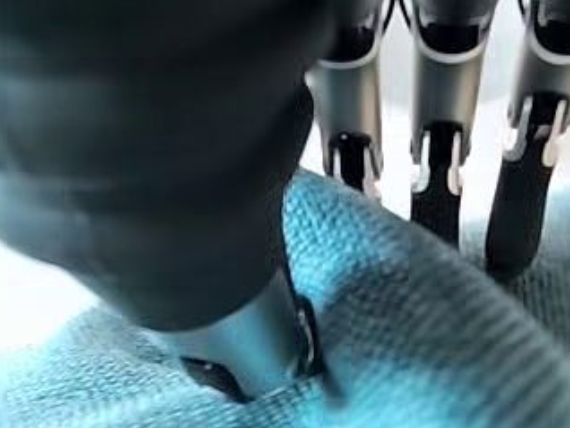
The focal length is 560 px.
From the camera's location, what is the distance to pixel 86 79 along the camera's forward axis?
51 mm

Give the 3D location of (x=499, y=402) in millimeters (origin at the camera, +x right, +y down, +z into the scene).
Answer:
(31, 27, 78)

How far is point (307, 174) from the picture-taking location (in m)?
0.122

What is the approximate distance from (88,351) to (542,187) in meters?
0.124

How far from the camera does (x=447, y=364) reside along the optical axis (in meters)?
0.085

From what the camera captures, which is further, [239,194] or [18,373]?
[18,373]

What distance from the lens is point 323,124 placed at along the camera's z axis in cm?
14.5

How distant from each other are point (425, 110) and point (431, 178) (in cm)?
1.9

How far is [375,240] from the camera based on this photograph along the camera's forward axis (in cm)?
10.8

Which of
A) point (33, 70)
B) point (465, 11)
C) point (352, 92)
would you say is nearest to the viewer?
point (33, 70)

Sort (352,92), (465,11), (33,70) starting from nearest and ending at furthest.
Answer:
(33,70)
(465,11)
(352,92)

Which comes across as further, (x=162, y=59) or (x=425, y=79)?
(x=425, y=79)

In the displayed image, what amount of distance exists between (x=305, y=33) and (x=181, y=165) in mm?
19

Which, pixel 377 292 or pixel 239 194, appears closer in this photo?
pixel 239 194

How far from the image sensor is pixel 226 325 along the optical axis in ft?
0.285

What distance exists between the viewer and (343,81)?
5.01 inches

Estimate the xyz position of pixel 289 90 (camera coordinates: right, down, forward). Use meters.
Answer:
(0.001, -0.013, 0.065)

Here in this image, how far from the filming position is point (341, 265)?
0.109 metres

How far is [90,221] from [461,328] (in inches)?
2.31

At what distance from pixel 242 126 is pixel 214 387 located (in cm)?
6.2

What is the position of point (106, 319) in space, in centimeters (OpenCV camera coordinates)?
(-4.6, 2.8, 14.8)

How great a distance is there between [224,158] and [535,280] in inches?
4.61

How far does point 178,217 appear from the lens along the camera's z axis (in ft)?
0.211
